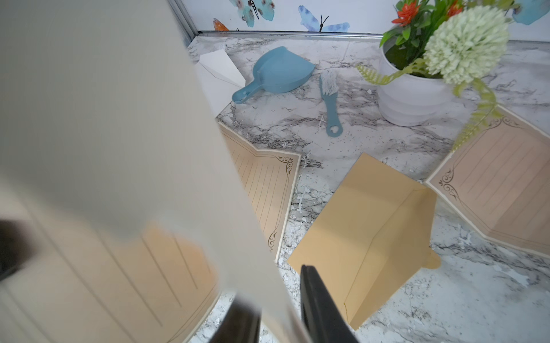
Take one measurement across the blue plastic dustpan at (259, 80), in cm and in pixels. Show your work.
True size ≈ 19.3 cm
Edges: (233, 94), (303, 59)
Apparent size = √((303 - 233)² + (94 - 59)²) = 78 px
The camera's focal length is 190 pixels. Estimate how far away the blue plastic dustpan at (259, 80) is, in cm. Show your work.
Depth = focal length · true size / apparent size = 190 · 19.3 / 78 = 47.0 cm
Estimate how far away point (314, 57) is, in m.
0.48
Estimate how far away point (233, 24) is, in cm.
61.8
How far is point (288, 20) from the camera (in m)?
0.53
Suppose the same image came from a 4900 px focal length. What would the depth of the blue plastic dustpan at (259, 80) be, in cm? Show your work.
Depth = focal length · true size / apparent size = 4900 · 19.3 / 78 = 1212.4 cm
